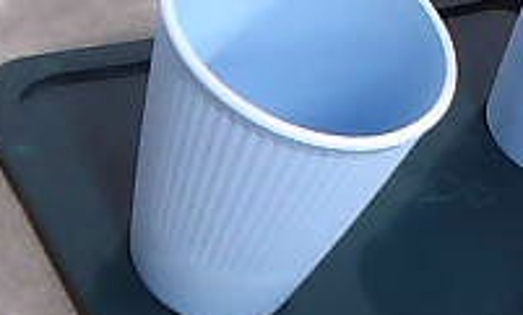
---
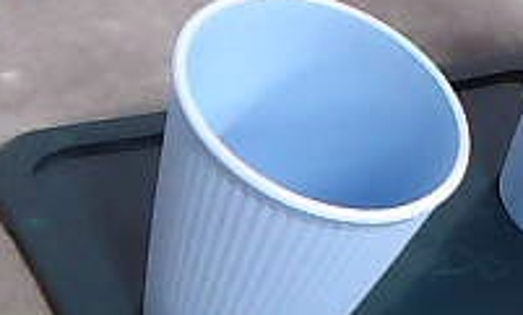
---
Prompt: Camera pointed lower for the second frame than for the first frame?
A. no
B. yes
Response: A

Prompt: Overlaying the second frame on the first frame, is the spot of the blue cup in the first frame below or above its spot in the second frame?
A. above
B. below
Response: A

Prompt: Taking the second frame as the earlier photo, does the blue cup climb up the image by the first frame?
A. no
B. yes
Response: B

